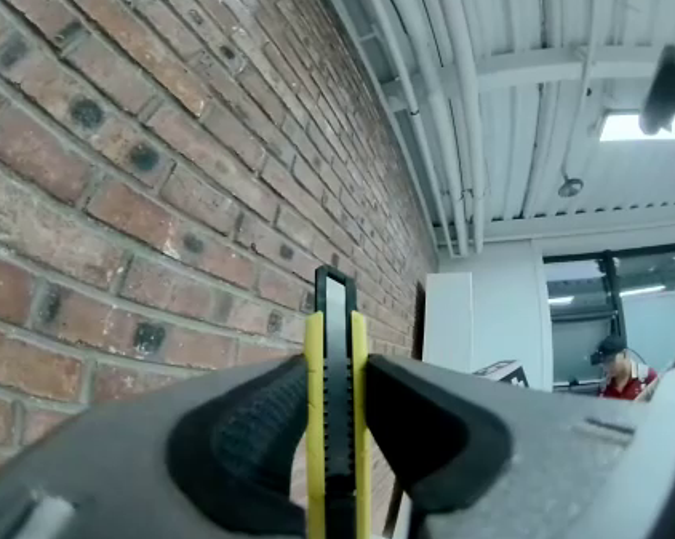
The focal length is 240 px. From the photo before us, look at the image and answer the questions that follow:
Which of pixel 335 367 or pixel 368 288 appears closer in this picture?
pixel 335 367

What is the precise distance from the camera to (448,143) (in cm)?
113.4

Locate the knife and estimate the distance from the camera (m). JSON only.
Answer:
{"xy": [335, 431], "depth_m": 0.108}

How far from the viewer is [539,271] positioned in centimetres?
209.6

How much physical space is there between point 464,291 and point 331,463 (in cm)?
136.4

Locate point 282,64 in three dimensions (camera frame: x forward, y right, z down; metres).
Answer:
(0.392, -0.116, -0.422)

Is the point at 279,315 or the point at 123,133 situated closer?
the point at 123,133

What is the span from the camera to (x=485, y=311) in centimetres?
221.4

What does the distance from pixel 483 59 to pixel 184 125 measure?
1.505 metres

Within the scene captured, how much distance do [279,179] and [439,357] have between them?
1218 mm

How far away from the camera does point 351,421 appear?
0.361ft

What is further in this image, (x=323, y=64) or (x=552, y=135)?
(x=552, y=135)

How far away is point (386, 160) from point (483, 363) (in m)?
2.116

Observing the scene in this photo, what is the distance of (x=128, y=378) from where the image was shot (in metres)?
0.199

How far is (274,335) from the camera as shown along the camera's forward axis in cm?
39.6

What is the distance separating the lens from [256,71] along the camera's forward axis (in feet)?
1.100

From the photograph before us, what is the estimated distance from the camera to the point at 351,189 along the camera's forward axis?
660mm

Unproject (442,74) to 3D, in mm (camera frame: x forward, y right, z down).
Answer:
(1023, 588, -1070)
